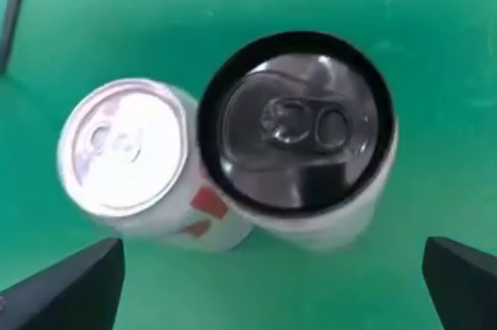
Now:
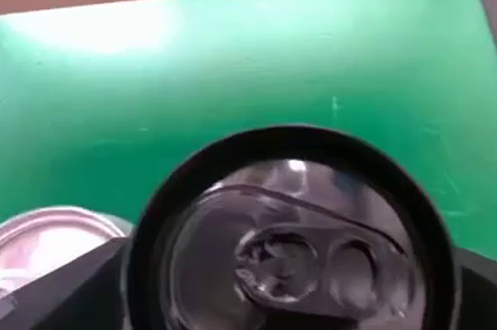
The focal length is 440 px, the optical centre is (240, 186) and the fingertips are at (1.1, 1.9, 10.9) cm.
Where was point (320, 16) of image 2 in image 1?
out of view
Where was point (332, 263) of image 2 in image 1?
[320, 121]
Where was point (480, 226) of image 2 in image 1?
out of view
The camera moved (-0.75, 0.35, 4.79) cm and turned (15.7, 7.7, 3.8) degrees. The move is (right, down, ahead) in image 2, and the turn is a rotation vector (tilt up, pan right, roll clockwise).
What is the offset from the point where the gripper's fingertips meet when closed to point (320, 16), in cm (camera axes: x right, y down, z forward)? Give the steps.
Match in image 1: out of view, so can't triangulate
Estimated depth: about 29.9 cm
Right of the camera = (x - centre x) * depth / focal length = (320 - 240) * 29.9 / 440 = 5.4 cm
Down from the camera = (y - centre y) * depth / focal length = (16 - 186) * 29.9 / 440 = -11.6 cm
Offset = (right, down, depth) - fingertips = (5.4, -11.6, 29.9) - (1.1, 1.9, 10.9) = (4.3, -13.5, 19.0) cm
Would closing now pinch that exact spot? no
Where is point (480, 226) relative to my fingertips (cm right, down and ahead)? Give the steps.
Match in image 1: out of view, so can't triangulate
Estimated depth: about 22.3 cm
Right of the camera = (x - centre x) * depth / focal length = (480 - 240) * 22.3 / 440 = 12.2 cm
Down from the camera = (y - centre y) * depth / focal length = (226 - 186) * 22.3 / 440 = 2.0 cm
Offset = (right, down, depth) - fingertips = (12.2, 2.0, 22.3) - (1.1, 1.9, 10.9) = (11.1, 0.1, 11.4) cm
Would closing now pinch that exact spot? no
